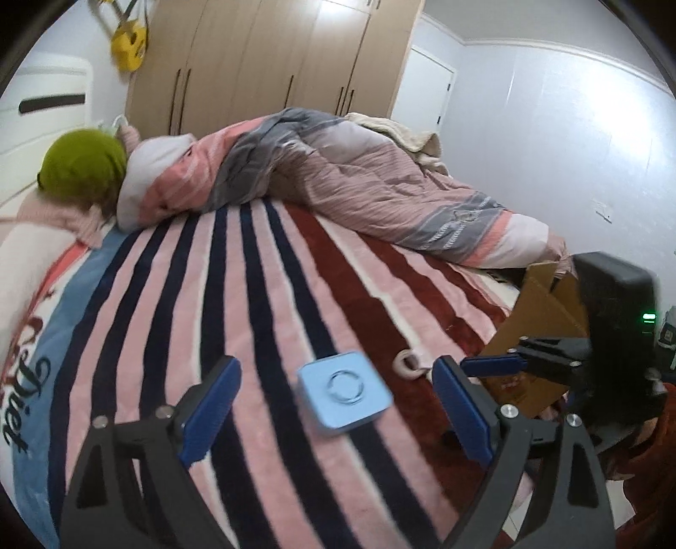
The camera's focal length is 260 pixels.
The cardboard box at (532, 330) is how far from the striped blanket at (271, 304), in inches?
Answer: It comes to 14.2 in.
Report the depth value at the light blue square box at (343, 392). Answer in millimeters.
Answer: The light blue square box at (343, 392) sits about 246 mm away.
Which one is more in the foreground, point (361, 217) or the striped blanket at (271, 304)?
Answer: It looks like the striped blanket at (271, 304) is nearer.
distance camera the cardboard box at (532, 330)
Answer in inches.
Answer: The cardboard box at (532, 330) sits about 9.8 in away.
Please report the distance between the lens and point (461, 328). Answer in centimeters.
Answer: Estimated at 40.8 cm.
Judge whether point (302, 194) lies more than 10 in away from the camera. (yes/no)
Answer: yes
